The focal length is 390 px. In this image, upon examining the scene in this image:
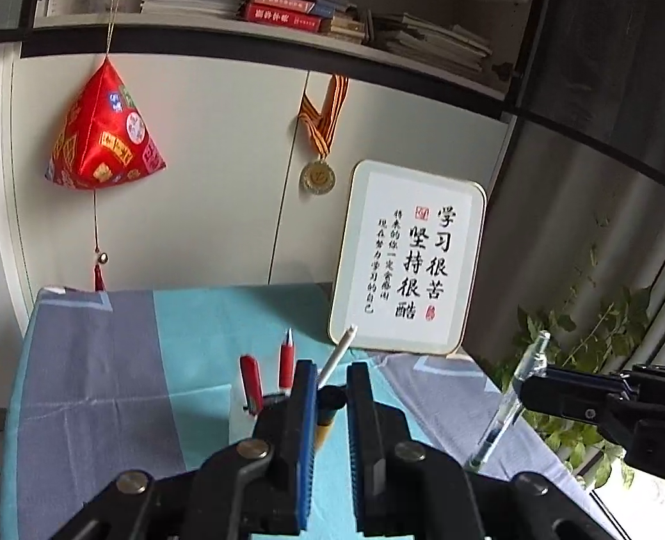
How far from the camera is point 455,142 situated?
0.829 metres

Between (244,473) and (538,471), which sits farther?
(538,471)

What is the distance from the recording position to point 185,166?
636mm

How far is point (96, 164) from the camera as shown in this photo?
0.435 m

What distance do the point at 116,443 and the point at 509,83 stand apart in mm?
1020

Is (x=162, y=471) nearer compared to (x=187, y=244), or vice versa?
(x=162, y=471)

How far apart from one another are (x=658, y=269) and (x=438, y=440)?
62.1 cm

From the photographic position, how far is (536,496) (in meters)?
0.059

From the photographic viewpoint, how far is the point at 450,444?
1.297 feet

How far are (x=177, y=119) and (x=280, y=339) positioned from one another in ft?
1.318

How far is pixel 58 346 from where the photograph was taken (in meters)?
0.373

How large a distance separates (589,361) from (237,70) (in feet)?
2.858

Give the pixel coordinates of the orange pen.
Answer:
(327, 415)

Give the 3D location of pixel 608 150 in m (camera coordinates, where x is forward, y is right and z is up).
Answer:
(0.625, 0.560, 0.246)

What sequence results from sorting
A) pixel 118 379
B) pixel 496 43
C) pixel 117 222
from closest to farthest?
1. pixel 118 379
2. pixel 117 222
3. pixel 496 43

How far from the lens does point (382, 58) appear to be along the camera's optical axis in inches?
26.55

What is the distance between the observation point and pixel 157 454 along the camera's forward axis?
1.008 feet

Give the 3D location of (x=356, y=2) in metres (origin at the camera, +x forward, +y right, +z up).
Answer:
(0.846, 0.059, 0.692)
